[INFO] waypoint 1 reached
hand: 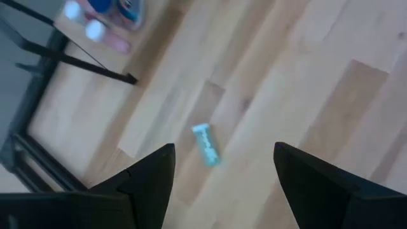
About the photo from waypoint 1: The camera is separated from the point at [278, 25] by 309 mm.
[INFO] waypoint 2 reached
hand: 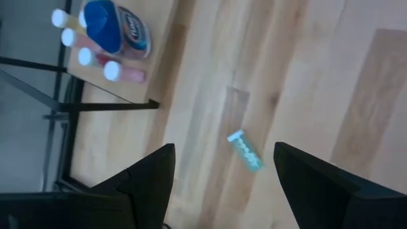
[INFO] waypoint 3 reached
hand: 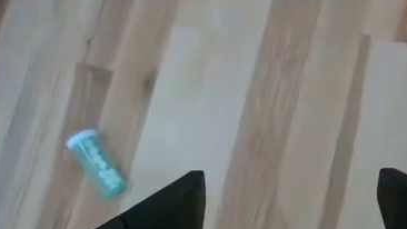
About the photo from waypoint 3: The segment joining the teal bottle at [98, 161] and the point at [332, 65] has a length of 231 mm.
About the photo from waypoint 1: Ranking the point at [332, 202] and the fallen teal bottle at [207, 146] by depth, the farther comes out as the fallen teal bottle at [207, 146].
